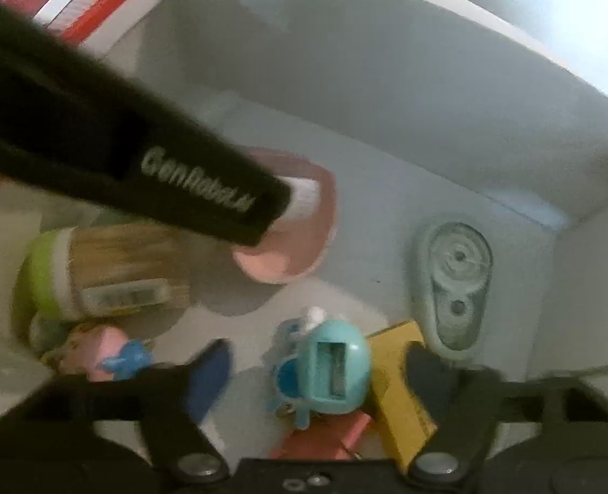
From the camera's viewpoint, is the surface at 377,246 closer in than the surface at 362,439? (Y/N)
N.
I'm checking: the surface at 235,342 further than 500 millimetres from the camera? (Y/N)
N.
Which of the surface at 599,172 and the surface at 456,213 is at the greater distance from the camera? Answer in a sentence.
The farther one is the surface at 456,213.
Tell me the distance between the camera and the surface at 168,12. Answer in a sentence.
Its depth is about 176 millimetres.
